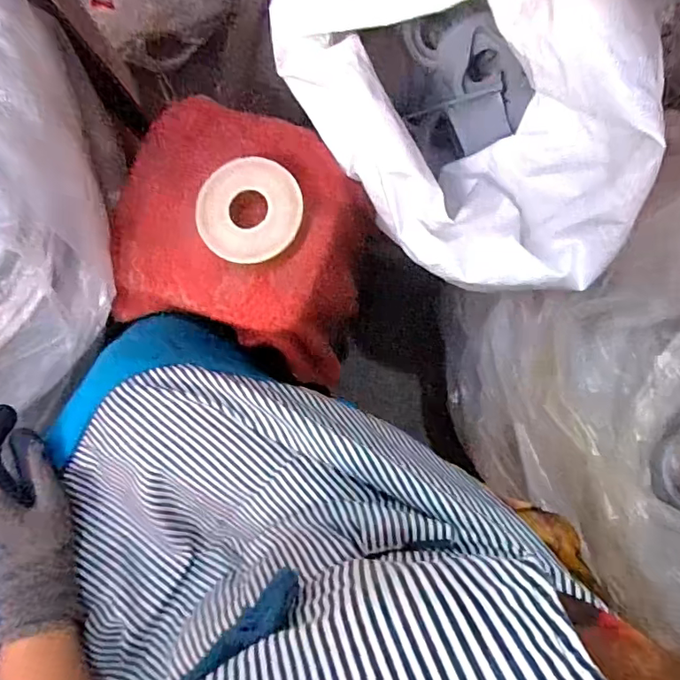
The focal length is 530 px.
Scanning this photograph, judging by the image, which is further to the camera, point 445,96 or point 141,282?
point 445,96

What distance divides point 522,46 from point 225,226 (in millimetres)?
303

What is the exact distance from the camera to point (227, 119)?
21.26 inches

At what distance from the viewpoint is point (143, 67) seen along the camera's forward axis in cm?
92.7

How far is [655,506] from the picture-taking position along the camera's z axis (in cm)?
47.7

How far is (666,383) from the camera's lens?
0.595 m

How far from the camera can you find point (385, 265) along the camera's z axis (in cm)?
84.4

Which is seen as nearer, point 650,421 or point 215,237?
point 215,237

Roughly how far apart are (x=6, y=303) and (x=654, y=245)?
25.06 inches

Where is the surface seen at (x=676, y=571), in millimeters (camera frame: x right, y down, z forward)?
(288, 198, 456)

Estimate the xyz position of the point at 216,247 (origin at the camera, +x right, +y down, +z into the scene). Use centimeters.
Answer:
(-11.3, -8.5, 49.0)

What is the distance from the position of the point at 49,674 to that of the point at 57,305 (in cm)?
30.3

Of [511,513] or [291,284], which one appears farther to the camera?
[291,284]

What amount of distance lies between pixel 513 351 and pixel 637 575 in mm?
254

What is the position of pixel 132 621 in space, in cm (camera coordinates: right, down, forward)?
(-16.5, 22.4, 42.5)

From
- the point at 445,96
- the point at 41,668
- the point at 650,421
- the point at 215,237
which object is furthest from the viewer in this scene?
the point at 445,96

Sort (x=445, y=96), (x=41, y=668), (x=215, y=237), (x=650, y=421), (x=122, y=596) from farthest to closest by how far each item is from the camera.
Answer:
1. (x=445, y=96)
2. (x=650, y=421)
3. (x=215, y=237)
4. (x=122, y=596)
5. (x=41, y=668)

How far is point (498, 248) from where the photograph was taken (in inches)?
20.99

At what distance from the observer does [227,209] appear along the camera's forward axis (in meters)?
0.492

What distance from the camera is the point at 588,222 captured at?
1.726ft

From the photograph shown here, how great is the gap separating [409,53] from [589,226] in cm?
32.8

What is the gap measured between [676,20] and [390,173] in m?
0.709

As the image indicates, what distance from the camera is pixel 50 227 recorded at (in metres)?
0.478
